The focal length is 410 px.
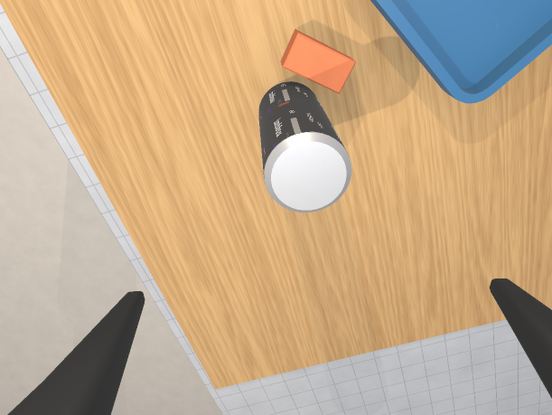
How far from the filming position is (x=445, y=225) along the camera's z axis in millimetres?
432

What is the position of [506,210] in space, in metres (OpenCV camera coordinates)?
(0.237, 0.003, 0.427)

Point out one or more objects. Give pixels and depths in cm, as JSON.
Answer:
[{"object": "can", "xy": [301, 150], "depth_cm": 23.7}, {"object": "block", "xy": [317, 61], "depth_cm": 31.7}]

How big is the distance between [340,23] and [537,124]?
209 millimetres

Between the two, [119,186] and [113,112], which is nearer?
[113,112]

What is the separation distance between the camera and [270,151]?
0.243 metres

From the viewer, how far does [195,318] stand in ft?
1.556

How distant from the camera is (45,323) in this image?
1.641m

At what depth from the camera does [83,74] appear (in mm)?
336

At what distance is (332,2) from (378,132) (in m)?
0.117

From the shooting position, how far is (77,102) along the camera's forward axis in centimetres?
34.7

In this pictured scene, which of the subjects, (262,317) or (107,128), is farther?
(262,317)

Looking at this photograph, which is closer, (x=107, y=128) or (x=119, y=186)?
(x=107, y=128)

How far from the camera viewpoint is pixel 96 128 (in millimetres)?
359

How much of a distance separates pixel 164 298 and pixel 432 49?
1.188ft

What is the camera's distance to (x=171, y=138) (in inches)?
14.47

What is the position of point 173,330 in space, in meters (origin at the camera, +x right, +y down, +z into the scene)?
(-0.120, 0.144, 0.484)

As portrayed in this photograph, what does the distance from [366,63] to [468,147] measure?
0.131 metres
